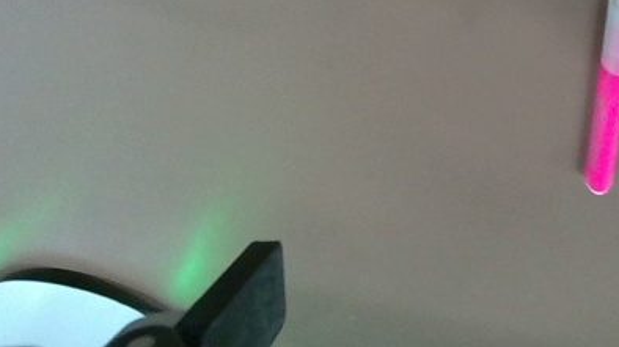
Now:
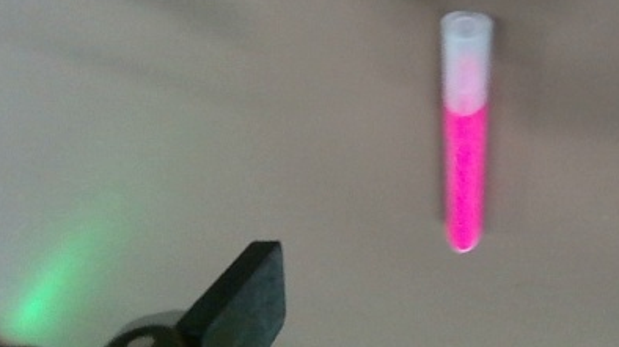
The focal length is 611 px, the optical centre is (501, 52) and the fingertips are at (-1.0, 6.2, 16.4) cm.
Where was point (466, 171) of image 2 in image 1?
[613, 124]
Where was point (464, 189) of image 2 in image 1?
[608, 138]
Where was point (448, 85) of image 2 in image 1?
[605, 49]
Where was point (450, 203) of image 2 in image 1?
[592, 151]
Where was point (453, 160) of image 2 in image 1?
[602, 115]
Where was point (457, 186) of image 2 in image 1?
[603, 136]
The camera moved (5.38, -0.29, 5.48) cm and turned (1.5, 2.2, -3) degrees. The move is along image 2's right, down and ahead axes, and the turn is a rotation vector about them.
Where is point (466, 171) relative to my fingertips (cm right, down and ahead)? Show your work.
Same point in image 1: (613, 124)
Lens distortion: small
Corrected for the turn = (613, 124) rotated by (-1.5, -2.2, 3) degrees = (585, 145)
Disparity in x = 585 - 466 = 119 px
Pixels from centre = 585 - 501 = 84 px
Depth = (focal length * move right - pixels from centre * move ahead) / disparity = (611 * 5.38 - 84 * 5.48) / 119 = (3287.18 - 460.32) / 119 = 2826.86 / 119 = 23.8 cm
Right of the camera = (x - centre x) * depth / focal length = (466 - 501) * 23.8 / 611 = -1.4 cm
Down from the camera = (y - centre y) * depth / focal length = (171 - 52) * 23.8 / 611 = 4.6 cm
From the fingertips = (right, down, depth) - fingertips = (-1.4, 4.6, 23.8) - (-1.0, 6.2, 16.4) = (-0.4, -1.6, 7.4) cm
Between the fingers? no
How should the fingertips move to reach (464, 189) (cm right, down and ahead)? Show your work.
Same point in image 1: (608, 138)
Lens distortion: small
Corrected for the turn = (608, 138) rotated by (-1.5, -2.2, 3) degrees = (579, 159)
Disparity in x = 579 - 464 = 115 px
Pixels from centre = 579 - 501 = 78 px
Depth = (focal length * move right - pixels from centre * move ahead) / disparity = (611 * 5.38 - 78 * 5.48) / 115 = (3287.18 - 427.44) / 115 = 2859.74 / 115 = 24.9 cm
Right of the camera = (x - centre x) * depth / focal length = (464 - 501) * 24.9 / 611 = -1.5 cm
Down from the camera = (y - centre y) * depth / focal length = (189 - 52) * 24.9 / 611 = 5.6 cm
From the fingertips = (right, down, depth) - fingertips = (-1.5, 5.6, 24.9) - (-1.0, 6.2, 16.4) = (-0.5, -0.6, 8.5) cm
Between the fingers? no
